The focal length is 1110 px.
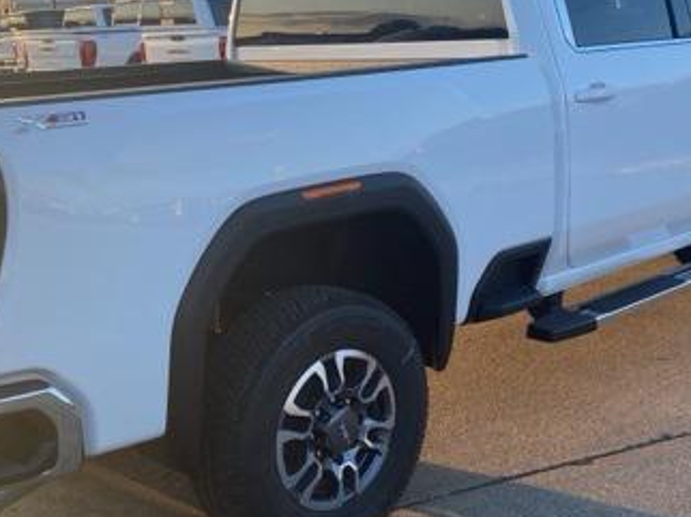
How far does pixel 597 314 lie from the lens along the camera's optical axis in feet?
14.4

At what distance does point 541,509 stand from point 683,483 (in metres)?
0.54

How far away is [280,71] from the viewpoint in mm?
5020

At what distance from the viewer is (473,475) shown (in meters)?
4.10

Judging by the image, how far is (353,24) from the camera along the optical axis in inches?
186

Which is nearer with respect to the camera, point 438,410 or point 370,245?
point 370,245

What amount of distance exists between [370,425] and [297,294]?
1.69 feet

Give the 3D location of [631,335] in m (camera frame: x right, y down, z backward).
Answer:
(1.44, 0.39, -5.55)

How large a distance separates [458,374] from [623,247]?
3.33 ft

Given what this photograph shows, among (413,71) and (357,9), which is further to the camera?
(357,9)

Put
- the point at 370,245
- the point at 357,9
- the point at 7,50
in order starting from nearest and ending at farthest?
1. the point at 370,245
2. the point at 357,9
3. the point at 7,50

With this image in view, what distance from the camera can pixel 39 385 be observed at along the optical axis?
9.03ft

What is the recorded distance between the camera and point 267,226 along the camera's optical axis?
312 cm

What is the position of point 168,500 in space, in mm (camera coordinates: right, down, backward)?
(-645, 884, -4041)

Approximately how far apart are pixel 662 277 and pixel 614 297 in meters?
0.38

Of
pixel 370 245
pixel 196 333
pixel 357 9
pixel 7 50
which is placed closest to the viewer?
pixel 196 333

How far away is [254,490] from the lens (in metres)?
3.22

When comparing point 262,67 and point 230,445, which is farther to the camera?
point 262,67

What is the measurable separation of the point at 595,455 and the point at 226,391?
5.44 ft

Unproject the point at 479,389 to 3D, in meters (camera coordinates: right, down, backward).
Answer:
(0.60, 0.59, -4.95)

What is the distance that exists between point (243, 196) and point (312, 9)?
2.10m

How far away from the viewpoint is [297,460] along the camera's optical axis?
11.2ft

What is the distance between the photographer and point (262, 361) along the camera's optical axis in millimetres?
3186
